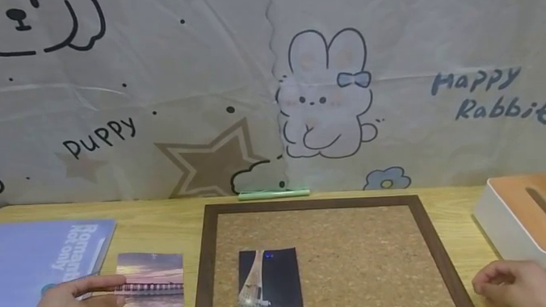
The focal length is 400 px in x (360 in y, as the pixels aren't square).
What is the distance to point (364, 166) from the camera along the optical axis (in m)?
0.75

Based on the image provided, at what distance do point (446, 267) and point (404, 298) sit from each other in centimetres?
9.9

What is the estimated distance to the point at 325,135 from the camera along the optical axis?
699 mm

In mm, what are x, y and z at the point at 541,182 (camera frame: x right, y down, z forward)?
(439, 54, 653)

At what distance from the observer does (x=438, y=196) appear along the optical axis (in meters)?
0.76

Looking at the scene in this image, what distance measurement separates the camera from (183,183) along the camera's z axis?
746mm

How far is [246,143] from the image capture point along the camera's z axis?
70.3cm

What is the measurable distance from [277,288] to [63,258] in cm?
36.2

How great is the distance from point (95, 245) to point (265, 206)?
1.006 ft

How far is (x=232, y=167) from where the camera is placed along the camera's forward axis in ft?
2.40

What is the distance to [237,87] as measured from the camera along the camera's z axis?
25.10 inches

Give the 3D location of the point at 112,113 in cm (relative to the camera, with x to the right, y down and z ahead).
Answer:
(-25.6, -7.0, 64.5)

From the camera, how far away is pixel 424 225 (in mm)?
684

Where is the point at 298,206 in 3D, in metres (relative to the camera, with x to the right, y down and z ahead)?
(0.048, 0.110, 0.744)

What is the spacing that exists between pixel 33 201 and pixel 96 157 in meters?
0.19

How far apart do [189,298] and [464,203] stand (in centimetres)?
53.6

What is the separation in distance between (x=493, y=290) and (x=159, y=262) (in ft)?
1.53

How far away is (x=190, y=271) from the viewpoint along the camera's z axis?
0.60 m
